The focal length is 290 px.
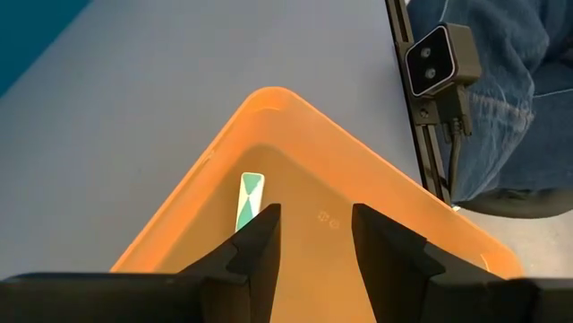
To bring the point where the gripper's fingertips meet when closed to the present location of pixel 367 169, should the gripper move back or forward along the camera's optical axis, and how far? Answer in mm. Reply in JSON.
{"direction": "forward", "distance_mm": 72}

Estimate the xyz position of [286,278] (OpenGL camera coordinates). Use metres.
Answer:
(-0.002, -0.076, -0.193)

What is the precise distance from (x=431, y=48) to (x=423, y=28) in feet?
0.219

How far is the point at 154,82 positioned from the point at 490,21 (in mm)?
290

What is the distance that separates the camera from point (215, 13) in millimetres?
229

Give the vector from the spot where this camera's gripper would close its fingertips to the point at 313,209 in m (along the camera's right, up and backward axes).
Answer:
(0.008, -0.013, -0.099)

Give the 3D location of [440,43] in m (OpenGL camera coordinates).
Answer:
(0.113, 0.091, -0.215)

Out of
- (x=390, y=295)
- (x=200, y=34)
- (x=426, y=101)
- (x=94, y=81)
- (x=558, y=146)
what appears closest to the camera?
(x=390, y=295)

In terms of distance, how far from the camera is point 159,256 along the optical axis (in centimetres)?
17.8

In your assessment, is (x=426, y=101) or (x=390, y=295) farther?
(x=426, y=101)

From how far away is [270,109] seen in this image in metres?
0.175

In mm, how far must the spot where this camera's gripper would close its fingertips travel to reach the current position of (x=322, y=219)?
101

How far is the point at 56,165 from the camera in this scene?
0.584 feet

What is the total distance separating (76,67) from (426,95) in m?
0.259

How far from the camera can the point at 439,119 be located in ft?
0.791

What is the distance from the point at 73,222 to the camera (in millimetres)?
173

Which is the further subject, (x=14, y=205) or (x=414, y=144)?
(x=414, y=144)

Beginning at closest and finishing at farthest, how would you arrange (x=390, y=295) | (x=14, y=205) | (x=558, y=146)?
(x=390, y=295) → (x=14, y=205) → (x=558, y=146)

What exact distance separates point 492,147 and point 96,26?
1.037 feet

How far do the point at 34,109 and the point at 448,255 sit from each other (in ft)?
0.779

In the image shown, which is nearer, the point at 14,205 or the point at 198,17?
the point at 14,205

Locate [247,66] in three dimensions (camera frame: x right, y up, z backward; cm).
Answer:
(-3.2, 7.6, -22.5)

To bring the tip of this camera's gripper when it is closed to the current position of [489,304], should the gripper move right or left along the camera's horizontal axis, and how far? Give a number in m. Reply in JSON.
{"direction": "right", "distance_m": 0.020}

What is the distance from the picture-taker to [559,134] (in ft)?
0.919

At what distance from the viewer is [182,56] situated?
214 mm

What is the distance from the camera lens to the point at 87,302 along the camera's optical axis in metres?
0.036

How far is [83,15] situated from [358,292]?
27.5 cm
